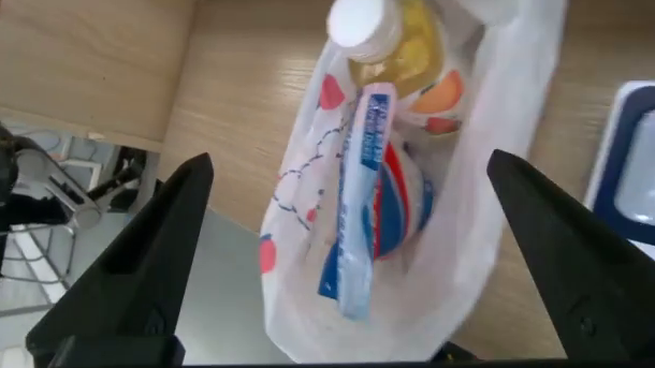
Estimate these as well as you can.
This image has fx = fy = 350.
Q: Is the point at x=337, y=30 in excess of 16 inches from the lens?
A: Nope.
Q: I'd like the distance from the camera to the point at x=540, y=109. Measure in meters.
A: 0.250 meters.
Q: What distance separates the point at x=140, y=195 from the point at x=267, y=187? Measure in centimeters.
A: 145.1 centimeters.
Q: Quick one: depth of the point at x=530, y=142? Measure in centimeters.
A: 25.4 centimeters.
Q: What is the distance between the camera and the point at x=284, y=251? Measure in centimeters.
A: 25.0 centimeters.
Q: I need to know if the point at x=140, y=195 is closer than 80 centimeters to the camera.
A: Nope.
